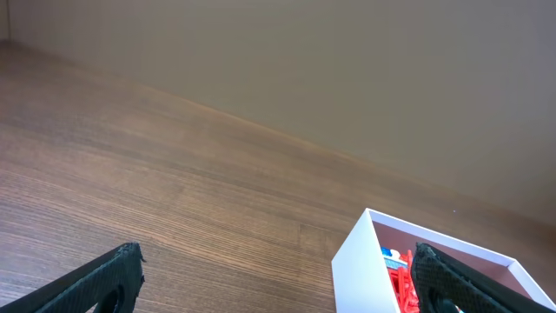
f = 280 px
How far does pixel (333, 226) sit from pixel (267, 79) in centimetres? Reply in plain English.
~32.7 centimetres
what depth is pixel (359, 16) at
(in centimetres) Reply in plain English.
51.2 centimetres or so.
In this picture, how far from the camera is pixel (267, 79) in centimetres? Reply in plain English.
57.9 centimetres.
depth of pixel (400, 45)
(in centimetres) Reply in plain English.
About 53.2 centimetres.
Let me know the depth of pixel (231, 42). (in centimetres) Reply in plain English.
54.9 centimetres, roughly.
Where along the depth axis is pixel (491, 108), counting from the camera in centimetres? Reply in plain English.
Estimated at 57.6 centimetres.
quick q: pixel (333, 226) under 100 centimetres from the cam? Yes or no?
yes
